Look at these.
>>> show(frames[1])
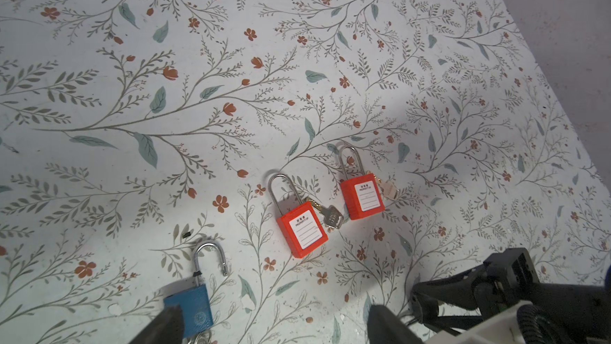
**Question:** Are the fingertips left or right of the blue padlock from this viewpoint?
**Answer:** Right

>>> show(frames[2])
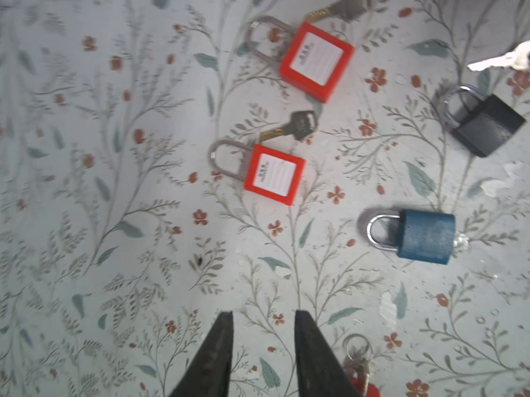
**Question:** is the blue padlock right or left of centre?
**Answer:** Right

